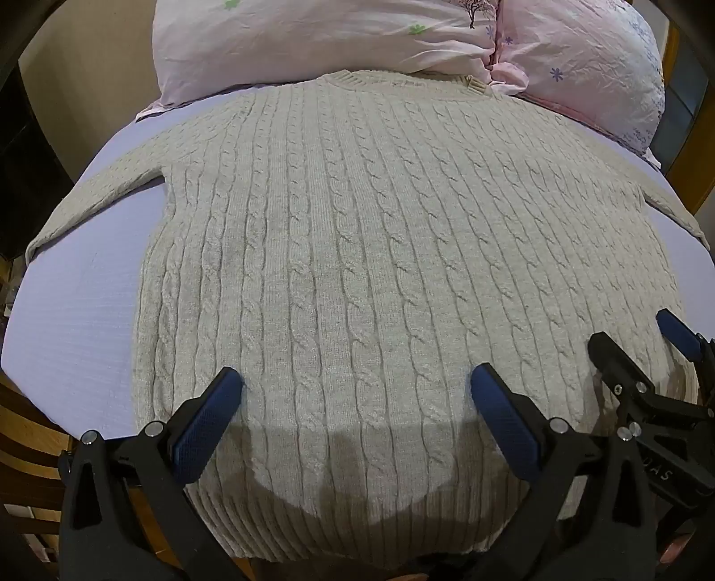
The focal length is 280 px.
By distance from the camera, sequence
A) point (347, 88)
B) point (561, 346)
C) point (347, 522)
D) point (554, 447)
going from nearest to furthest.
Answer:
point (554, 447) → point (347, 522) → point (561, 346) → point (347, 88)

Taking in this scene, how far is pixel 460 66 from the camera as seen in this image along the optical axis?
0.259 metres

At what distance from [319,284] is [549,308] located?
4.73 inches

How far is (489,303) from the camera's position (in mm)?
123

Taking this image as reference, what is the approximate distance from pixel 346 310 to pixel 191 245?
3.95 inches

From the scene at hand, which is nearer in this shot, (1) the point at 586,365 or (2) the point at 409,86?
(1) the point at 586,365

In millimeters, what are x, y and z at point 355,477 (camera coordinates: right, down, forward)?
(0, 74, 92)

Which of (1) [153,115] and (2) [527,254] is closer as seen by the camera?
(2) [527,254]

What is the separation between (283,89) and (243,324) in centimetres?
28.7

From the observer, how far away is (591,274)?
127 mm

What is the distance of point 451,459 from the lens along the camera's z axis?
0.304 feet

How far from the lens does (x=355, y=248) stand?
0.139m

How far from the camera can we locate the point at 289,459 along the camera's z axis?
9.5cm

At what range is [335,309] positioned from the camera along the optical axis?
4.88 inches

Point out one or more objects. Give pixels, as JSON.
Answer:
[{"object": "pillows", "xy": [313, 40]}, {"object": "lilac sheet", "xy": [76, 322]}]

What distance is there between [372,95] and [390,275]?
22.3cm

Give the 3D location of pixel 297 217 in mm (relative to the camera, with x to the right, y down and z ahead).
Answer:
(-32, -41, 151)

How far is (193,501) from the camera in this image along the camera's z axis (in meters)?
0.083
